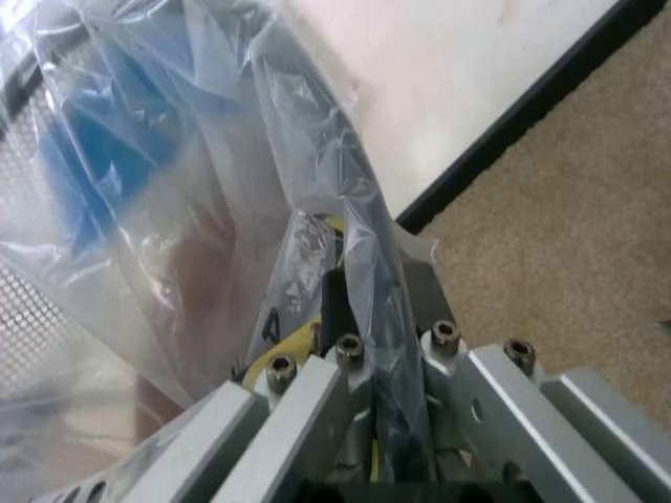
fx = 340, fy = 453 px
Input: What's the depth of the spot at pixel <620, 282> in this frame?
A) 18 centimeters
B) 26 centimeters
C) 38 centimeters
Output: C
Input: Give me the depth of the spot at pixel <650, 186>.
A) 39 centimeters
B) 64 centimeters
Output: A
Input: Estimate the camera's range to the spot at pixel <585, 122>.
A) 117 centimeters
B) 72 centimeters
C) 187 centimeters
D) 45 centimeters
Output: D
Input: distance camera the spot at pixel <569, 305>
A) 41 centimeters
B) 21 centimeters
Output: A
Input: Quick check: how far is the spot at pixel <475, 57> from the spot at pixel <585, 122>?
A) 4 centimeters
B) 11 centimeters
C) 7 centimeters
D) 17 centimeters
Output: D
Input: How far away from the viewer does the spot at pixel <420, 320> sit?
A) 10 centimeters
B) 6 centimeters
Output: A
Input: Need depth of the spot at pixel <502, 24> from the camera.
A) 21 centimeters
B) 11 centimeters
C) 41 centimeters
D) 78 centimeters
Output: C
